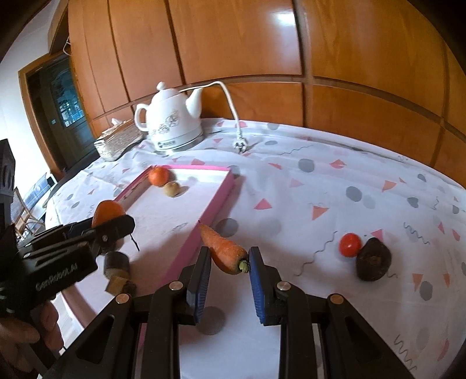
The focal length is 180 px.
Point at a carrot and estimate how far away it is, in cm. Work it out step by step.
Pixel: (230, 257)
Edge pixels: (214, 262), (228, 239)
Size in the image = sqrt((228 - 214)**2 + (262 - 239)**2) = 27 px
Physical size ~ 1.8 cm
Depth = focal length * physical size / size in the image = 180 * 1.8 / 27 = 12.0 cm
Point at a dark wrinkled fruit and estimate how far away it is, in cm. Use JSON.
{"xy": [374, 257], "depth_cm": 14.1}
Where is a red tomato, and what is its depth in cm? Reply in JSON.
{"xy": [350, 245], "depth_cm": 16.6}
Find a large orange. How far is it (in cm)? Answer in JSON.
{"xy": [107, 209], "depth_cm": 13.8}
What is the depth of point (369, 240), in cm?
15.6
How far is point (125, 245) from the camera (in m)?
0.23
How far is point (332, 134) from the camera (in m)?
0.35
